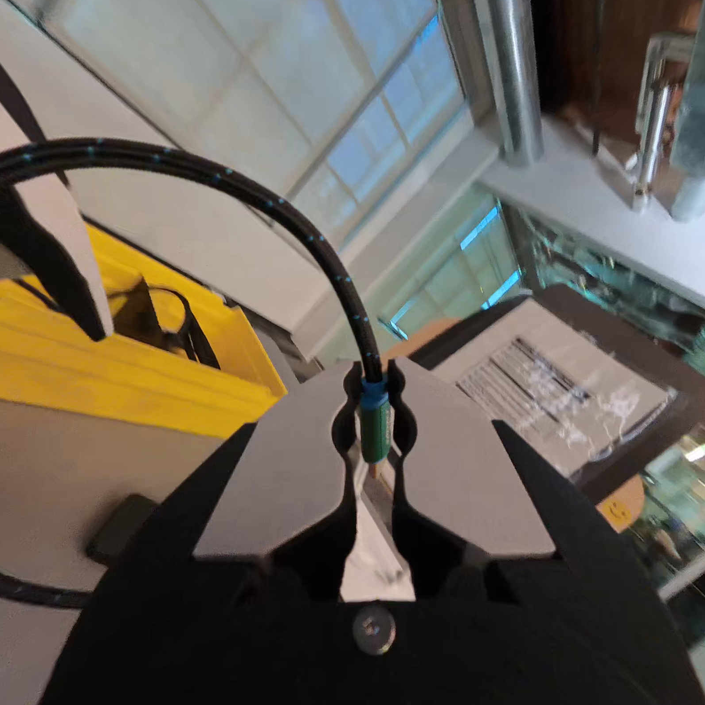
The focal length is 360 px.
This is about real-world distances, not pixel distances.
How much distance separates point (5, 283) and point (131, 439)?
0.748ft

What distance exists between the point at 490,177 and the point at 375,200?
3.591 feet

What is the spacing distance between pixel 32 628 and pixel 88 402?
191mm

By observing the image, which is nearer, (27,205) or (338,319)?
(27,205)

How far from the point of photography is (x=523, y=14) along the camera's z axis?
7.581 ft

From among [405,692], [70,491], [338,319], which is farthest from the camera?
[338,319]

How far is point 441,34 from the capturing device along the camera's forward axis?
117.25 inches

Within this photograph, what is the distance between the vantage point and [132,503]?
0.307 m

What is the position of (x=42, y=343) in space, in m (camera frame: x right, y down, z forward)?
(-0.236, -0.004, 0.299)

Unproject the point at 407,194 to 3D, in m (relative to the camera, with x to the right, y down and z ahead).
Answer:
(0.579, -1.528, 3.624)

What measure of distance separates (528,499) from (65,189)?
0.185 metres

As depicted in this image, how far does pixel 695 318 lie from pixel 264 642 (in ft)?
15.588

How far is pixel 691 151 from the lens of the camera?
194.3cm

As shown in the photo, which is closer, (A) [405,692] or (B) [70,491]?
(A) [405,692]

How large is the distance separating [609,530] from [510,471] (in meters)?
0.021

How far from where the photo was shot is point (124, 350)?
33.0cm

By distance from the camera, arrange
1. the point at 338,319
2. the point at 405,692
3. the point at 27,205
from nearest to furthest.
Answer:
the point at 405,692
the point at 27,205
the point at 338,319

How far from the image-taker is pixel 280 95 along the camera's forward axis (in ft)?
8.914

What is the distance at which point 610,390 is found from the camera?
1.278 ft

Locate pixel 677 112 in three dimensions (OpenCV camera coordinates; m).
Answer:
(1.743, -1.262, 1.872)

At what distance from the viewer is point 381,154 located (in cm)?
334.7

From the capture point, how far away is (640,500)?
0.331 m
